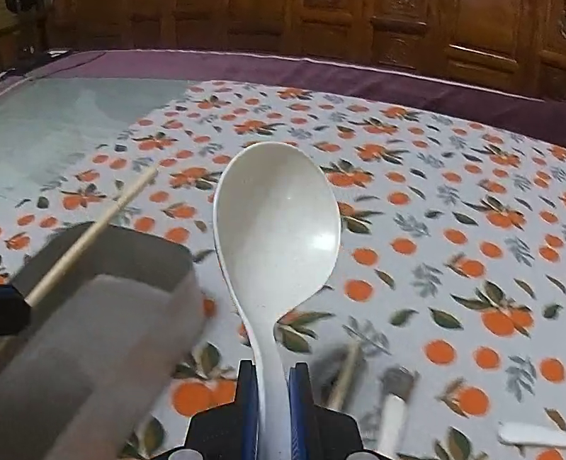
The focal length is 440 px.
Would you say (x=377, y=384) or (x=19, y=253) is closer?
(x=377, y=384)

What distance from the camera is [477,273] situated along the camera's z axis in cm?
33.5

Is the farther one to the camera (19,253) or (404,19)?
(404,19)

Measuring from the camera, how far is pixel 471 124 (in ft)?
1.917

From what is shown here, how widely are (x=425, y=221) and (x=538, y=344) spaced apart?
158 mm

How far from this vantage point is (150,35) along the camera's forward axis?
1.491m

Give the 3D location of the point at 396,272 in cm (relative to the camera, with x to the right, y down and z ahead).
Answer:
(9.0, 3.3, 33.8)

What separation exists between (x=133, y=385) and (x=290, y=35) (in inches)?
50.15

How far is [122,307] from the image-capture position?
308 mm

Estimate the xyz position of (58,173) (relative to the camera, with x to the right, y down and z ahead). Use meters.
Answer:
(-0.284, -0.077, 0.501)

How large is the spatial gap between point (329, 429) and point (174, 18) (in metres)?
1.622

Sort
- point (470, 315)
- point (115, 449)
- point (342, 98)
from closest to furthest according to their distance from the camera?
point (115, 449) < point (470, 315) < point (342, 98)

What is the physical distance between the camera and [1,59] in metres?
1.487

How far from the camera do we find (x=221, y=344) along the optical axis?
0.935ft

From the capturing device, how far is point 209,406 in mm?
245

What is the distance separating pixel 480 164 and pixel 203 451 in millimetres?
496

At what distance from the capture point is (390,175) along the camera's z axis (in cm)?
46.0

